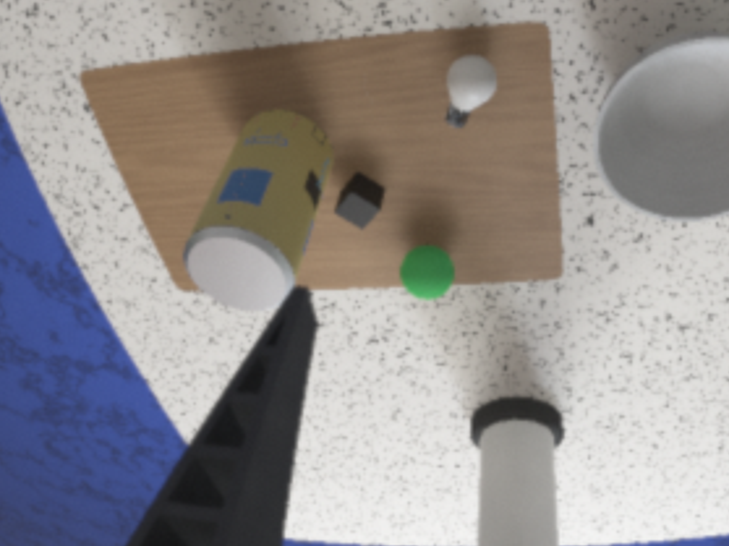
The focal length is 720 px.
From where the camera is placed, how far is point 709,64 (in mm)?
380

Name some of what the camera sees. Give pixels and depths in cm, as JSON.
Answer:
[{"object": "ball", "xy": [427, 273], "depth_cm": 50.1}, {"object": "block", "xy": [359, 199], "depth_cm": 47.6}, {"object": "can", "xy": [259, 212], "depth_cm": 39.2}, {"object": "bulb", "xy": [469, 87], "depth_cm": 39.5}, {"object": "bowl", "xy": [698, 126], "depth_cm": 41.3}]

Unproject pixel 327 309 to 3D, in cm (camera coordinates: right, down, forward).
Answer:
(-3.1, 3.1, 60.0)

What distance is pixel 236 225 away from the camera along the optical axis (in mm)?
381

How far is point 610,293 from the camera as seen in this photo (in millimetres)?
538

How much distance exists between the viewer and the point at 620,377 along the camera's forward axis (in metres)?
0.61

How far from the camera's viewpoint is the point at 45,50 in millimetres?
463

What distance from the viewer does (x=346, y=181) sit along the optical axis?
498 millimetres

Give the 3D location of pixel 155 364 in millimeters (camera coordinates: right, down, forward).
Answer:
(-213, 96, 710)

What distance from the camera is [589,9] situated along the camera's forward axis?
1.231ft

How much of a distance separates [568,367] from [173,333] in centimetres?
36.1

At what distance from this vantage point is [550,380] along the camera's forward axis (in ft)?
2.06
